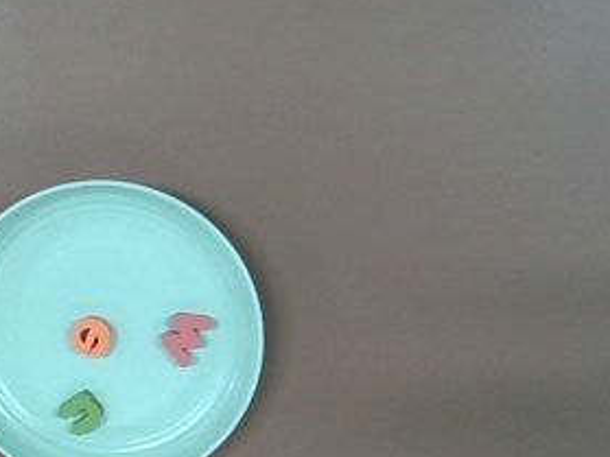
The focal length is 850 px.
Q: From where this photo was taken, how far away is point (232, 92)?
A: About 519 mm from the camera.
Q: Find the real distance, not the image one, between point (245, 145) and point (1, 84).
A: I'd say 156 mm.
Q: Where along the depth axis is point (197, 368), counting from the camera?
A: Looks like 533 mm.
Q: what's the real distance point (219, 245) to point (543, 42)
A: 229 mm
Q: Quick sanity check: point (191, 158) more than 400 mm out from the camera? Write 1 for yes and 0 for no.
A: 1
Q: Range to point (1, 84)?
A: Its depth is about 506 mm.
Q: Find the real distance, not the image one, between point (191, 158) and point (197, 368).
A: Roughly 133 mm.
